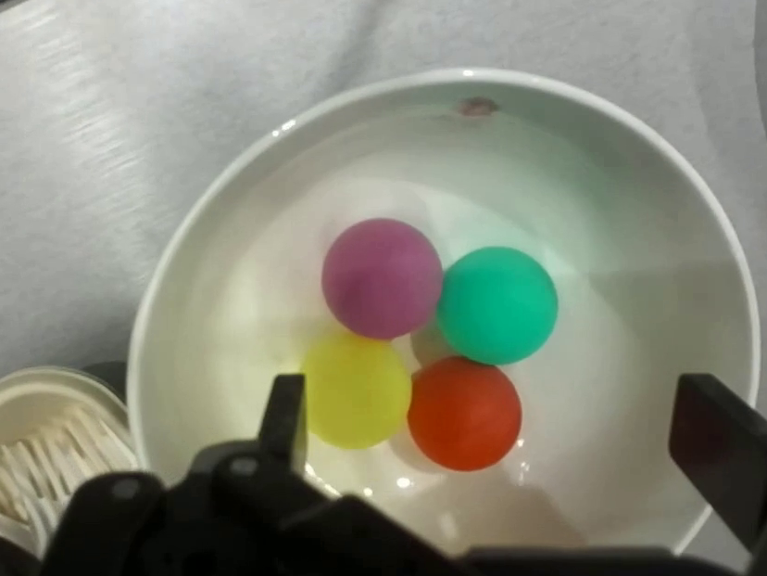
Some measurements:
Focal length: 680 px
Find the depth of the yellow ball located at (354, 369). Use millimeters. about 223 mm
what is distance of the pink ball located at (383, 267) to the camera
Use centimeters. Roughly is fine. about 21 cm
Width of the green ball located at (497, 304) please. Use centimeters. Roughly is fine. about 4 cm
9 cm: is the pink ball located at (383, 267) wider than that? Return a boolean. false
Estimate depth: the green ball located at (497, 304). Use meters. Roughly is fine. about 0.21 m
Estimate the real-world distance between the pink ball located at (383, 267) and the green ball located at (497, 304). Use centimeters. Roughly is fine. about 4 cm
